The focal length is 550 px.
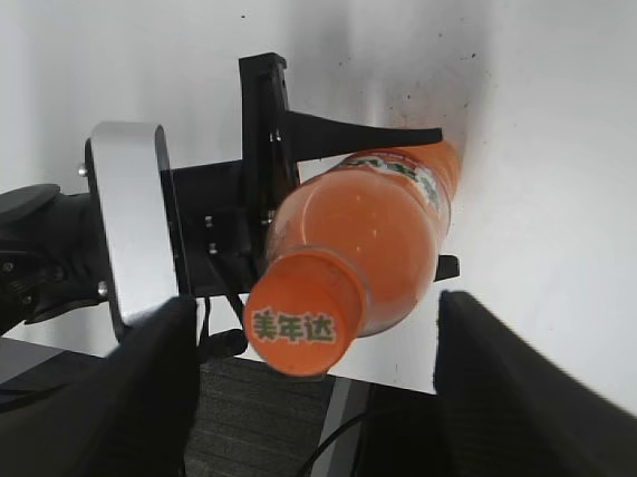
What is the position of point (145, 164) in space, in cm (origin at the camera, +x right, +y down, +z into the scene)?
(-5.8, -2.5, 18.4)

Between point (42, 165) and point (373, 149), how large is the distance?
0.364 m

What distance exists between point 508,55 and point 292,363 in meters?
0.254

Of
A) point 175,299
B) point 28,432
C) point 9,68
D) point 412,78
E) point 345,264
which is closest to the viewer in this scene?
point 28,432

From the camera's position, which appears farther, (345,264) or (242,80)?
(242,80)

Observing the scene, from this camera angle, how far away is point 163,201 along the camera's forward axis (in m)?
0.186

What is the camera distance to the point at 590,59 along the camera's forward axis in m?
0.301

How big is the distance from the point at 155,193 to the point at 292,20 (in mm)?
228

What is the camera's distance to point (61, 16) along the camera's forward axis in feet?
1.450

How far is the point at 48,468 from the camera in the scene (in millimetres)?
64

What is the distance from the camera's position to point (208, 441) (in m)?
1.586

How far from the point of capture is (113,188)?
0.602 ft

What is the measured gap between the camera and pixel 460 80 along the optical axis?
0.332 metres

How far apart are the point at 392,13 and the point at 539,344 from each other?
0.229 m

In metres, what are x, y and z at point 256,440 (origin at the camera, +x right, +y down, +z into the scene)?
(-0.169, 0.548, 1.513)

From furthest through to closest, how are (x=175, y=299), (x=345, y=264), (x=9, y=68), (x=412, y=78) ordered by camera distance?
(x=9, y=68)
(x=412, y=78)
(x=345, y=264)
(x=175, y=299)

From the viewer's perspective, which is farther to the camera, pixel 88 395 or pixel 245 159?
pixel 245 159

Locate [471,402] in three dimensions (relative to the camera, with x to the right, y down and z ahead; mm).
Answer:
(27, 29, 97)

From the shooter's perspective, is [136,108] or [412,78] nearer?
[412,78]

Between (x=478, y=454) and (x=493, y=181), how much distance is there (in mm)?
266

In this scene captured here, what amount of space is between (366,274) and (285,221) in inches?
1.52

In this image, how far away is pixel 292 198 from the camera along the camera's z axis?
0.630 feet

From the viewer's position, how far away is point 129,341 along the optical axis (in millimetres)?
96
